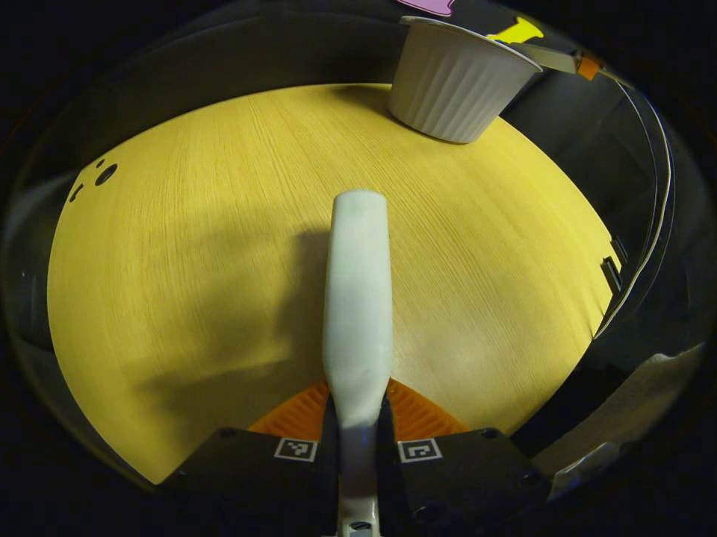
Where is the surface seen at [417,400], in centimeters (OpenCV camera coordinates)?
(2.9, 7.2, 9.6)

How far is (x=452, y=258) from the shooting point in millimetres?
217

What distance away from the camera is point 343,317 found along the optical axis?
104mm

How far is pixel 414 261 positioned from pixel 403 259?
11mm

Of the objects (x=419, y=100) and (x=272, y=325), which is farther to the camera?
(x=419, y=100)

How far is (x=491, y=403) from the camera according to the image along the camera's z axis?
0.172 m

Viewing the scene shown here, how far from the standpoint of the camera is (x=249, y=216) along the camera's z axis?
0.626ft

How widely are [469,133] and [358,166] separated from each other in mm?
199

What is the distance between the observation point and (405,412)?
8.6 centimetres

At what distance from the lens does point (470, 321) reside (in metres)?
0.199

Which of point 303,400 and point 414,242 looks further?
point 414,242

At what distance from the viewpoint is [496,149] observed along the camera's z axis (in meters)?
0.326

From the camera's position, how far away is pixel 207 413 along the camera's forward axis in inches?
5.04

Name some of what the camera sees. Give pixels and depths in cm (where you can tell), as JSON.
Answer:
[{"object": "yellow wood-grain desktop", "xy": [191, 246], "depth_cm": 16.9}, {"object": "small broom", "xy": [357, 298], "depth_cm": 10.6}, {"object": "garbage bin", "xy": [456, 82]}]

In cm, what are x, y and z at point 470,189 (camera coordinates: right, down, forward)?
(14.1, -11.3, 26.2)

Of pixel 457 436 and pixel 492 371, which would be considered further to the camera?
pixel 492 371

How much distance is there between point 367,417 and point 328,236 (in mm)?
159

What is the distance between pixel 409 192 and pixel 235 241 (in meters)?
0.180
